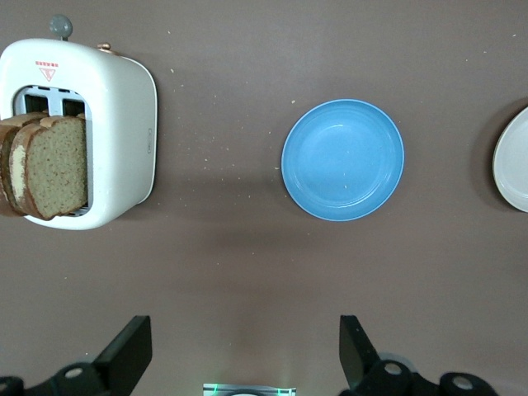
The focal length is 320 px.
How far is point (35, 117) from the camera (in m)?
0.349
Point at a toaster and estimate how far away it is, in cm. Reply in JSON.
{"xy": [64, 77], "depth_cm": 35.0}
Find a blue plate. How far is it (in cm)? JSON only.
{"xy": [343, 150], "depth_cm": 52.9}
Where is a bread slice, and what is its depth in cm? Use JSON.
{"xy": [48, 152], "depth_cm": 33.0}
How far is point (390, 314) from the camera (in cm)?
62.4
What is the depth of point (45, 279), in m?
0.601
